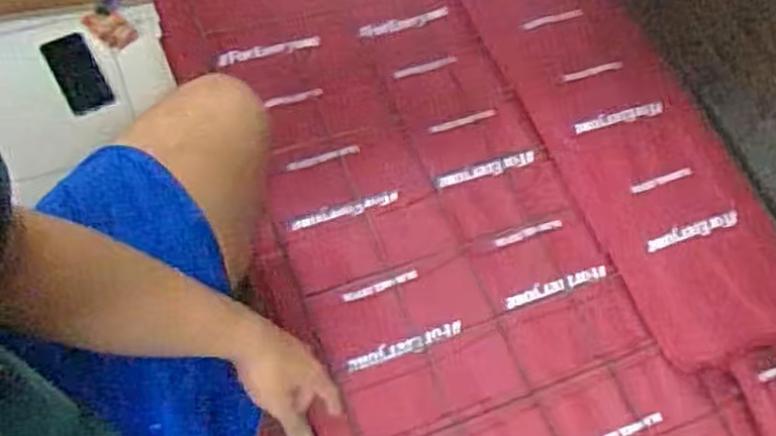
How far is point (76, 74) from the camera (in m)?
1.34
